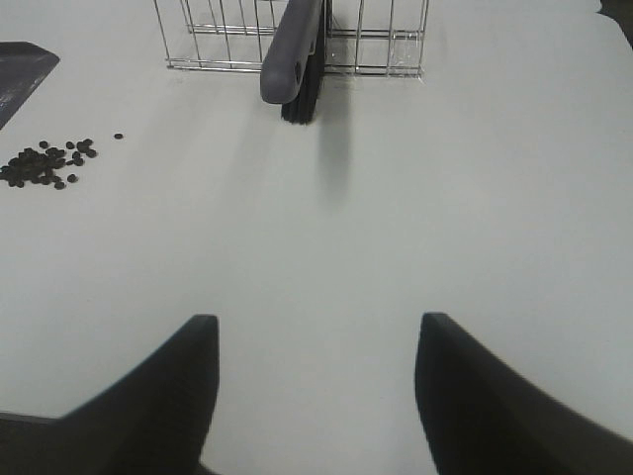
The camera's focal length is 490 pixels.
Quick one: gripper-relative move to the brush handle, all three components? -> 0.010 m to the left, then 0.069 m up, then 0.297 m forward
